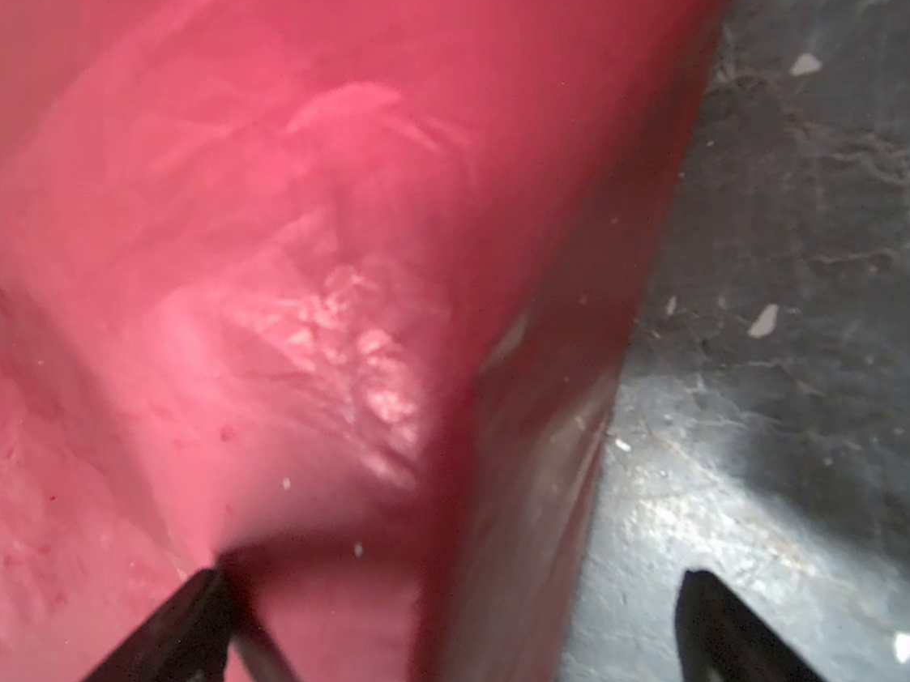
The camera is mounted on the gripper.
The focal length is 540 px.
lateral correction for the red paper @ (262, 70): left
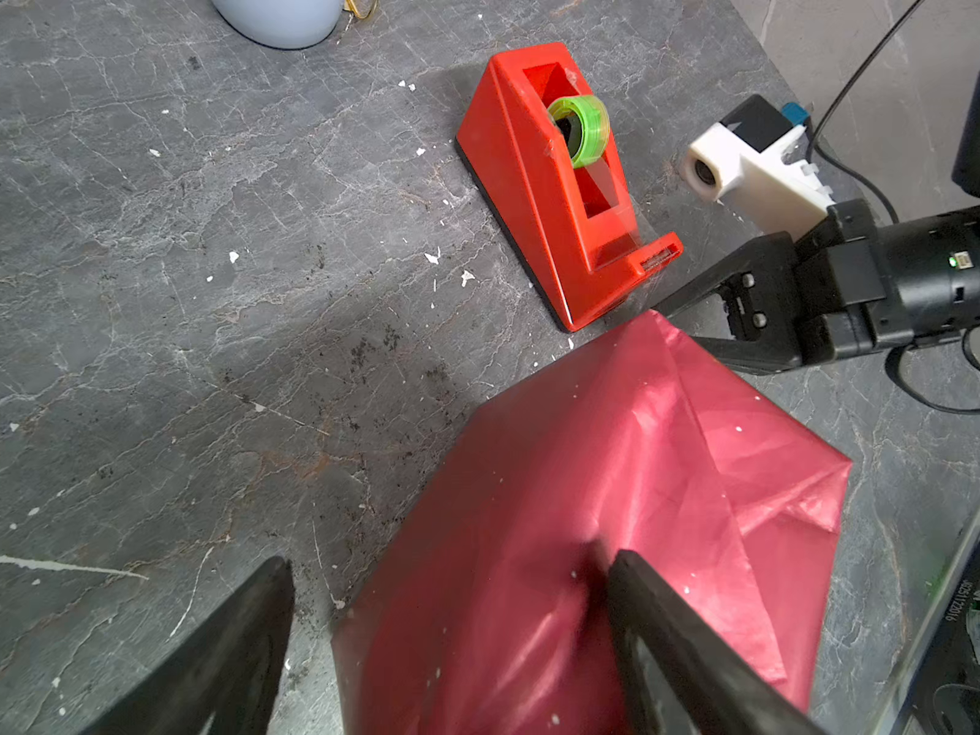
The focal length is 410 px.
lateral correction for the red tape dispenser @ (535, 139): right
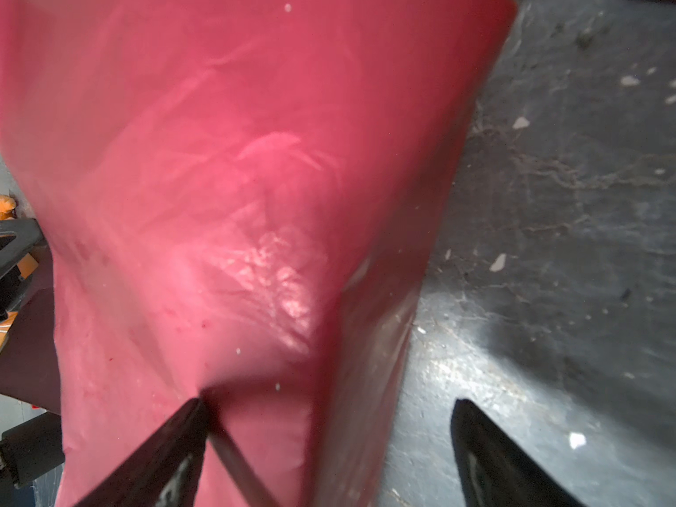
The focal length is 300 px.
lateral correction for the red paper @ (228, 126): left
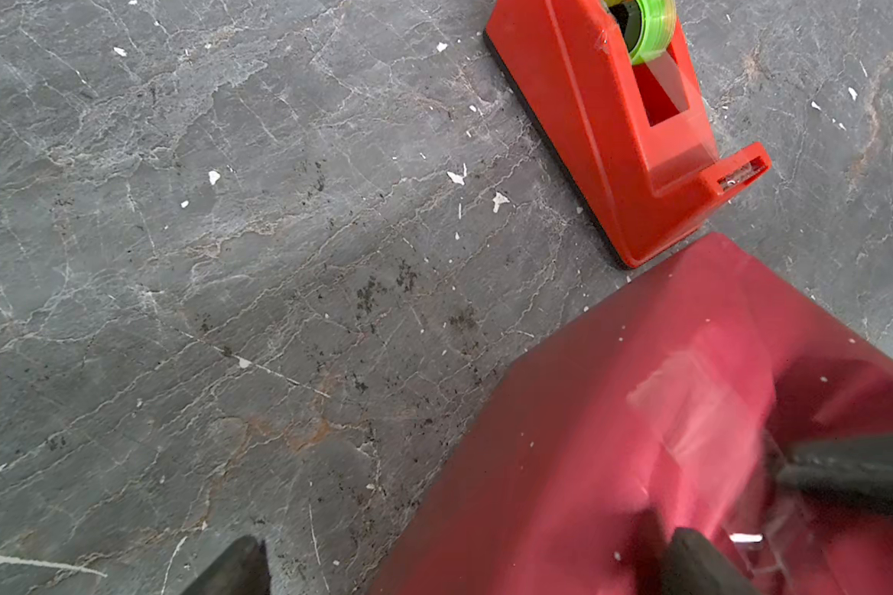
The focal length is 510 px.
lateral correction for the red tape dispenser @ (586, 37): right
